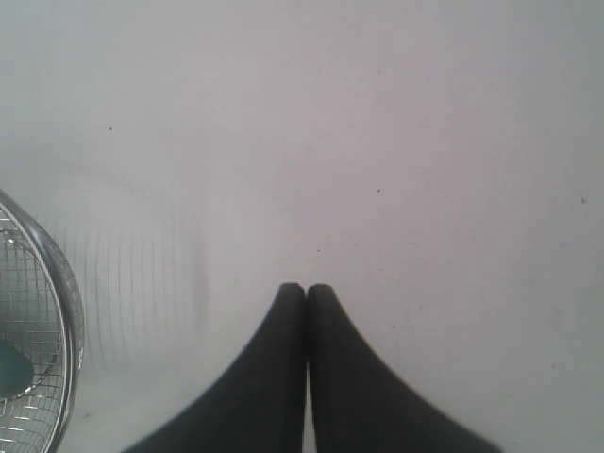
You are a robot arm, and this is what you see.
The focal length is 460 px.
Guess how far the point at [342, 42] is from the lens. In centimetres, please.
Close to 24.9cm.
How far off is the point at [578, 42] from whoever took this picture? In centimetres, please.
Its depth is about 23.2cm.
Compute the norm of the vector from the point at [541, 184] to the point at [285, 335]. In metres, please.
Best guess: 0.194m.
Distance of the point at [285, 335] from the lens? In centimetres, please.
It's about 9.1cm away.
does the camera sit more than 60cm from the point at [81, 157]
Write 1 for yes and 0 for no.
0
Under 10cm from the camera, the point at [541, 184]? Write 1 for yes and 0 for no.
0
